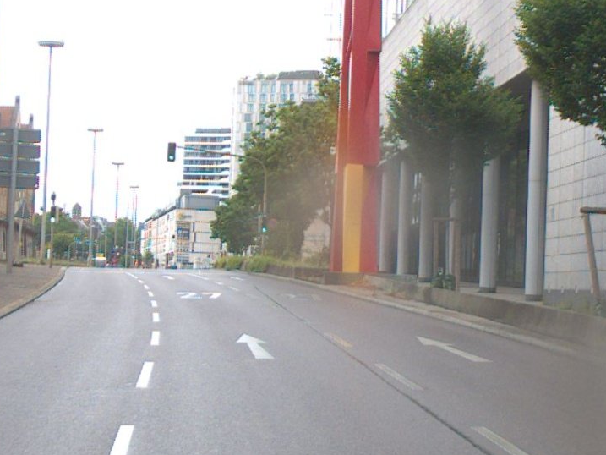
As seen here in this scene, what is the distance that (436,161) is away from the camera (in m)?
37.2

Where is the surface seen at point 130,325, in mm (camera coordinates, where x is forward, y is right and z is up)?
(25529, -3233, -1741)

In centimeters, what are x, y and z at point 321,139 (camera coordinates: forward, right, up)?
(6513, 90, 399)

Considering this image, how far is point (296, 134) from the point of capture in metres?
64.7

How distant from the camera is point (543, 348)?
68.9 feet

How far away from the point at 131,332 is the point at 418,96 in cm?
1617

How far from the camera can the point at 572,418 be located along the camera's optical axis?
12431 mm

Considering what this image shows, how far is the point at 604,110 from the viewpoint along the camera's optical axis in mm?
21983

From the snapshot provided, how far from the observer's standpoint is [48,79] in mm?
75443

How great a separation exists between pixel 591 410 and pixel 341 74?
42148 mm

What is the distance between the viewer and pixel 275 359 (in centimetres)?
1824

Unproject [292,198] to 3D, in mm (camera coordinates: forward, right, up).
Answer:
(78517, -568, 1583)

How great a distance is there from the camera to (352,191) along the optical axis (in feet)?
165

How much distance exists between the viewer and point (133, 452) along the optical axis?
32.9ft
